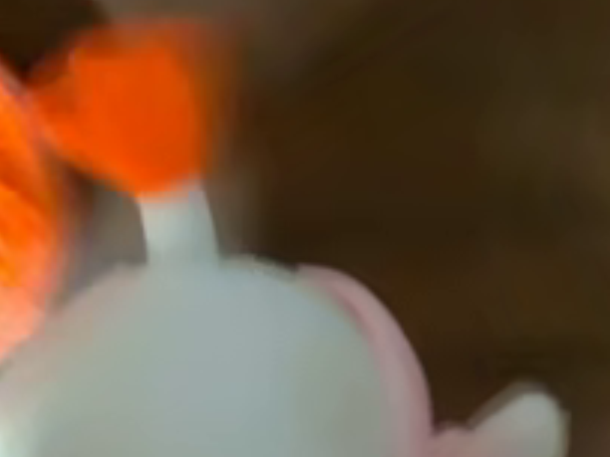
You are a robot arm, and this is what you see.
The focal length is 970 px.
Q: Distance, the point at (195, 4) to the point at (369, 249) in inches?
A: Around 1.8 in, point to point.
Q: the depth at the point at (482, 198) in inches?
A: About 6.3 in.
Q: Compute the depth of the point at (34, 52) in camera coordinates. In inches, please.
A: Depth: 5.9 in.
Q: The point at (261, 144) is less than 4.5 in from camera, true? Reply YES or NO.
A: NO
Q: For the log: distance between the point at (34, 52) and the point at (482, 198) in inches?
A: I'd say 2.9 in.
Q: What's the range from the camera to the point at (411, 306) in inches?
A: The depth is 6.4 in.
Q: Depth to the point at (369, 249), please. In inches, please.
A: About 6.3 in from the camera.
